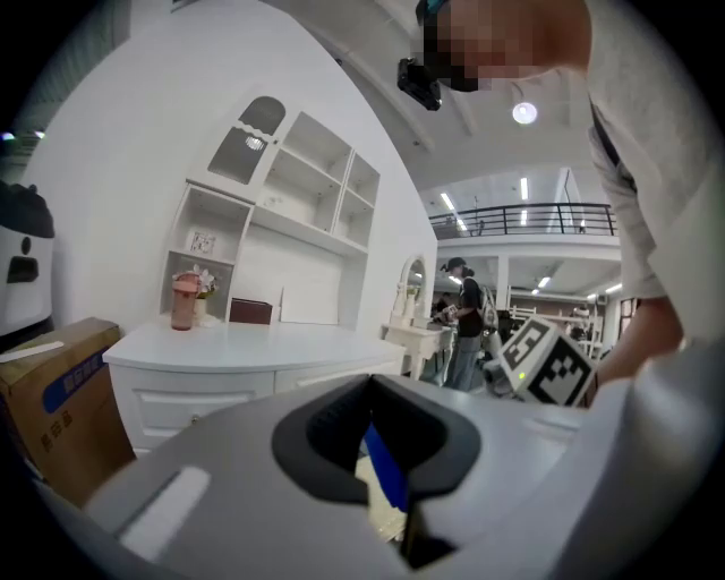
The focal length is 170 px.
Depth reading at the spot at (x=332, y=342)?
A) 0.44 metres
B) 0.27 metres
C) 1.13 metres
D) 0.70 metres
D
Depth reading at the spot at (x=513, y=265)?
A) 3.39 metres
B) 5.69 metres
A
Depth reading at the spot at (x=397, y=161)?
A) 1.63 metres
B) 0.99 metres
A
Depth reading at the spot at (x=352, y=291)?
A) 1.12 metres
B) 0.39 metres
C) 0.66 metres
A
